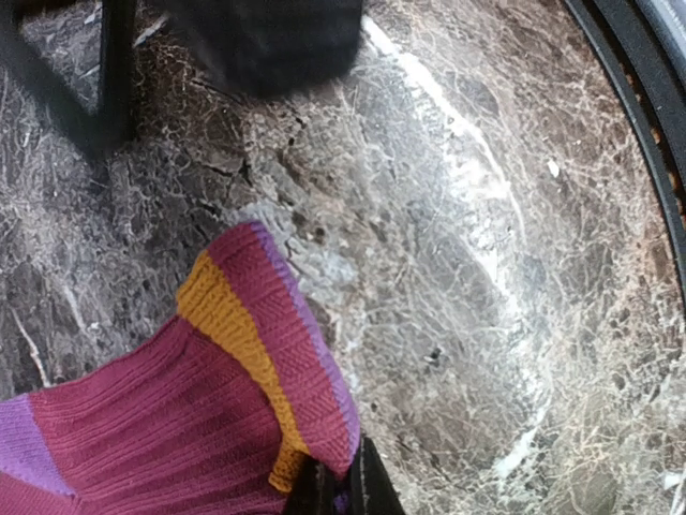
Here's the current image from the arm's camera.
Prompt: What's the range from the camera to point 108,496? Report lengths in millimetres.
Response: It's roughly 96 millimetres from the lens.

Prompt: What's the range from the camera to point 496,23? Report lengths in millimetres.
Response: It's roughly 98 millimetres from the lens.

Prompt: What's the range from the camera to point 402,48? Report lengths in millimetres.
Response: It's roughly 100 millimetres from the lens.

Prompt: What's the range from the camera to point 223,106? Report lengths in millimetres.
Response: It's roughly 103 millimetres from the lens.

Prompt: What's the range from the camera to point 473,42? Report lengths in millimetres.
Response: It's roughly 99 millimetres from the lens.

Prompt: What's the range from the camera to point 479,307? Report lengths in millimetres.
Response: It's roughly 98 millimetres from the lens.

